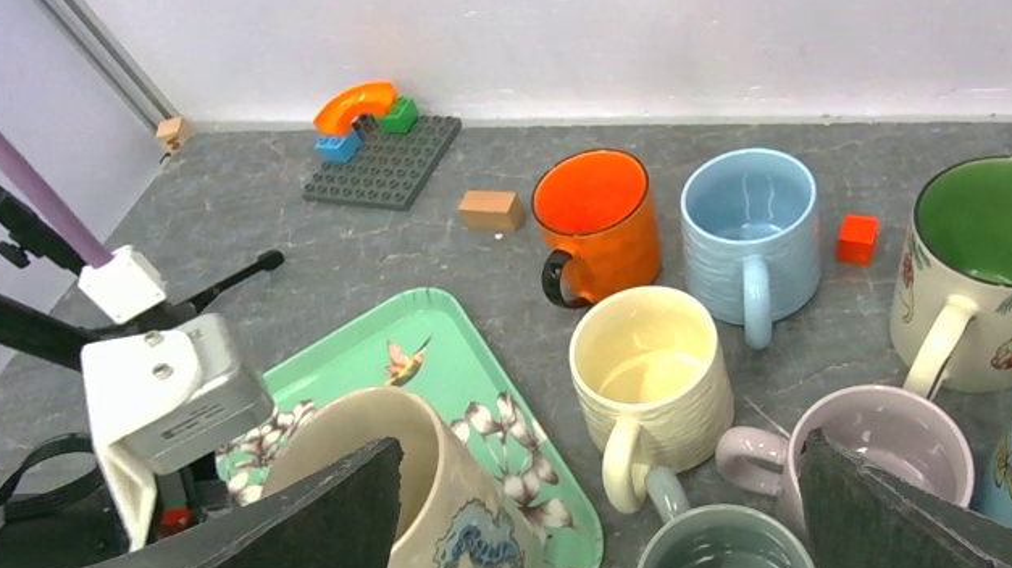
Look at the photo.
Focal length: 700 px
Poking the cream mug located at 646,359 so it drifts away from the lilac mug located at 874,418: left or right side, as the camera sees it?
right

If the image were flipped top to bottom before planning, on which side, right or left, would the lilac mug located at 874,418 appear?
right

